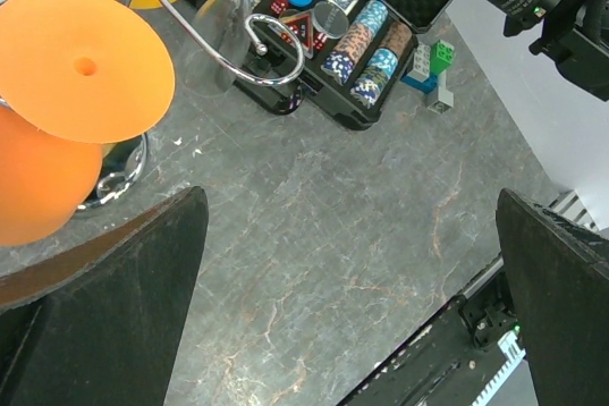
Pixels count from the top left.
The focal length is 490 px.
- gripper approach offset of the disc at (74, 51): 3.2 in
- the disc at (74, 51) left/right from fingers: left by 4.8 in
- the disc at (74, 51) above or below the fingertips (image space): above
